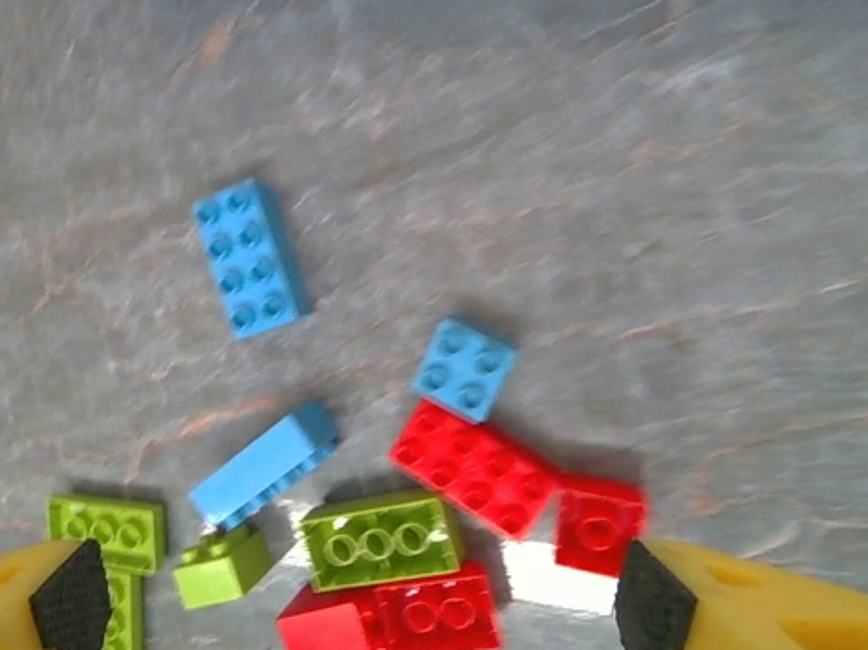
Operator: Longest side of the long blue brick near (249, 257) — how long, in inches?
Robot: 2.5 inches
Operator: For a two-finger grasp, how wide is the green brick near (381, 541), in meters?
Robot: 0.036 meters
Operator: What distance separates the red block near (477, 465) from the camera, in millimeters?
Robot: 287 millimeters
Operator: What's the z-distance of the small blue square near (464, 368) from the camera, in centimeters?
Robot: 28.5 centimeters
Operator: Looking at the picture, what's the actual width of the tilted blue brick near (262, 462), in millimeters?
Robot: 24 millimeters
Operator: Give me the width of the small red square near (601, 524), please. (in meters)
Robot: 0.029 meters
